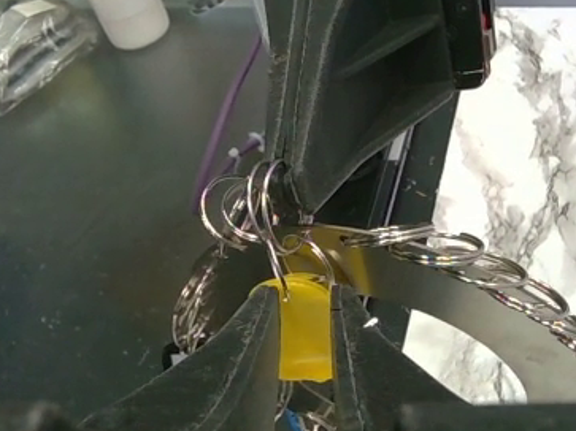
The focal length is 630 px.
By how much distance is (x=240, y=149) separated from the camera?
1.965ft

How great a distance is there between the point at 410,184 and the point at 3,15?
519mm

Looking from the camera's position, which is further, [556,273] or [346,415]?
[556,273]

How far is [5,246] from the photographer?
0.590 metres

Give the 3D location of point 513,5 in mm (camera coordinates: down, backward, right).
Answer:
(-237, -685, 254)

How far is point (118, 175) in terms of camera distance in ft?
2.025

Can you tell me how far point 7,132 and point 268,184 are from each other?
0.642 m

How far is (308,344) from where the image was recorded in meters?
0.159

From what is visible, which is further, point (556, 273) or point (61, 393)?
point (61, 393)

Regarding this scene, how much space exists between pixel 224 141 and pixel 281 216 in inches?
18.47

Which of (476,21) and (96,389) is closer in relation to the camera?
(476,21)

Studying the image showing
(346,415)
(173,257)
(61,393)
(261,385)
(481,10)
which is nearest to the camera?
(346,415)

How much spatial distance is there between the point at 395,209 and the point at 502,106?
0.496 feet

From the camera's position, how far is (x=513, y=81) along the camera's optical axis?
0.581 m

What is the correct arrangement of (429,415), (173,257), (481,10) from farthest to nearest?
(173,257), (481,10), (429,415)

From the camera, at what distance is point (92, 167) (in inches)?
25.00

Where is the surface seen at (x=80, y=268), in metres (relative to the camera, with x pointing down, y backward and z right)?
(0.046, -0.550, -0.179)

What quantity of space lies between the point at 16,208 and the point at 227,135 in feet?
0.709

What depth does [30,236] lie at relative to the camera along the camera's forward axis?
1.936 feet

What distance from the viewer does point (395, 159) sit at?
0.553m

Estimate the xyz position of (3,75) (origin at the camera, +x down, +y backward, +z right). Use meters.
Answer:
(-0.155, -0.708, -0.313)

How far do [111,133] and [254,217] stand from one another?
0.545 meters

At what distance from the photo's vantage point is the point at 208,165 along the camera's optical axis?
0.595 metres
